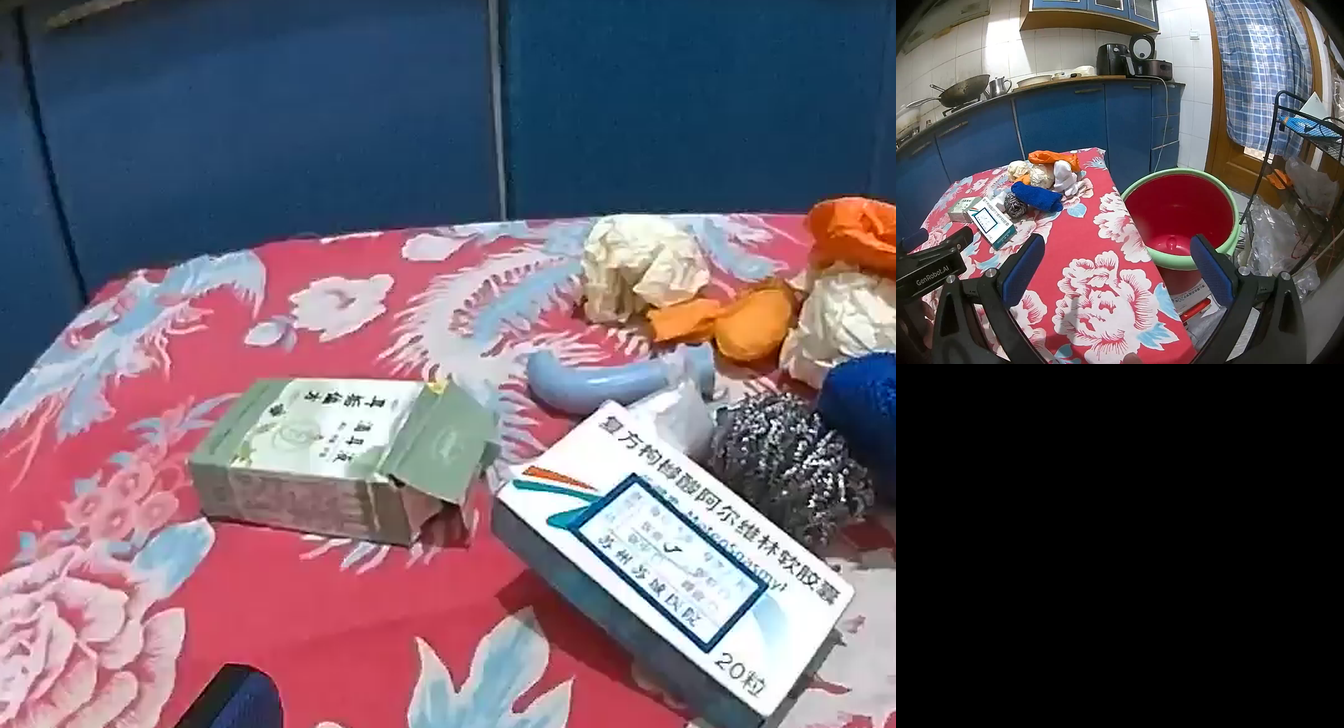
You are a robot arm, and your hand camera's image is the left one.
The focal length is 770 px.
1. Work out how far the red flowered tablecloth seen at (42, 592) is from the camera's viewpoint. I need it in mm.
254 millimetres
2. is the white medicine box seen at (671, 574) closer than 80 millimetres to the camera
no
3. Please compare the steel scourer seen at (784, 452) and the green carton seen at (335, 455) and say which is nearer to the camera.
the steel scourer
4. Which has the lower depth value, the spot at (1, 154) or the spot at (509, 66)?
the spot at (1, 154)
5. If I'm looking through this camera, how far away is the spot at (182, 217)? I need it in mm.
609 millimetres
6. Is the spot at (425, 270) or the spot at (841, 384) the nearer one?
the spot at (841, 384)
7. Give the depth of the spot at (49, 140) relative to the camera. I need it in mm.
539 millimetres
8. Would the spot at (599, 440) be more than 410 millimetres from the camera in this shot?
no
